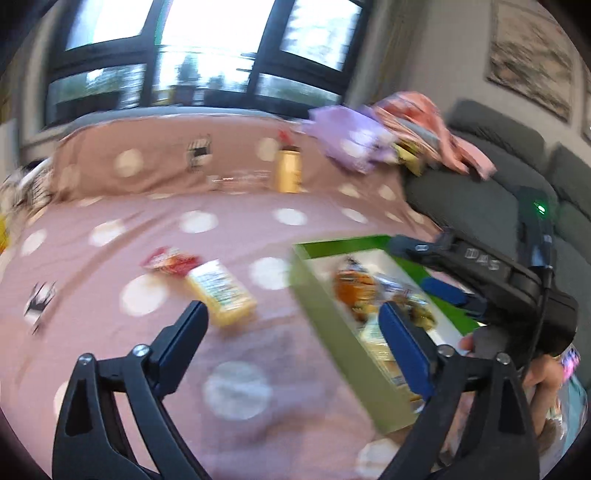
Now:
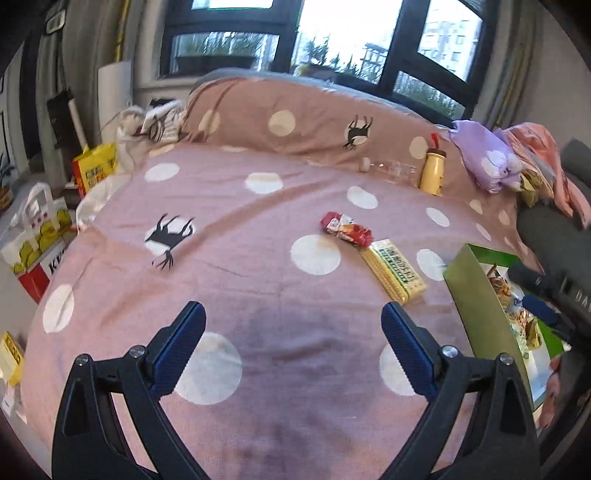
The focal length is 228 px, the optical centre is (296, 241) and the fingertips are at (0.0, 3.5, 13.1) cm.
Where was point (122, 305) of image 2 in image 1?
[20, 372]
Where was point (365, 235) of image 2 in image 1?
[187, 264]
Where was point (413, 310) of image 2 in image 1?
[241, 330]
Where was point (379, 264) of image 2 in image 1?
[200, 291]
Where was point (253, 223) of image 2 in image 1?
[95, 276]
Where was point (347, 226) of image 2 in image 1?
[170, 260]
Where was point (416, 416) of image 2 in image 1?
[262, 435]
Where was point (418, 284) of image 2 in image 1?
[245, 301]
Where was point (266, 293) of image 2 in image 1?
[102, 342]
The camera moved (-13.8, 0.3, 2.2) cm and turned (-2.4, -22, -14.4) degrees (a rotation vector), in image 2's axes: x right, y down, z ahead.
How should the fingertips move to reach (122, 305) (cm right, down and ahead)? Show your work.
Match in image 1: (20, 372)
Lens distortion: too large to triangulate
Depth by eye ≈ 17.9 cm
Right of the camera ≈ -18.2 cm
Down from the camera ≈ 6.7 cm
Offset = (right, down, depth) − fingertips = (-18.2, 6.7, 17.9) − (0.0, 3.5, 13.1) = (-18.2, 3.2, 4.8) cm
Between the fingers? no
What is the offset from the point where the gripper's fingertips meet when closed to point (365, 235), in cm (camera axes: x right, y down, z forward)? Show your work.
Match in image 1: (187, 264)
Lens distortion: too large to triangulate
Depth by eye ≈ 32.5 cm
Right of the camera ≈ 10.3 cm
Down from the camera ≈ -0.9 cm
Offset = (right, down, depth) − fingertips = (10.3, -0.9, 32.5) − (0.0, 3.5, 13.1) = (10.3, -4.4, 19.4) cm
Between the fingers? no
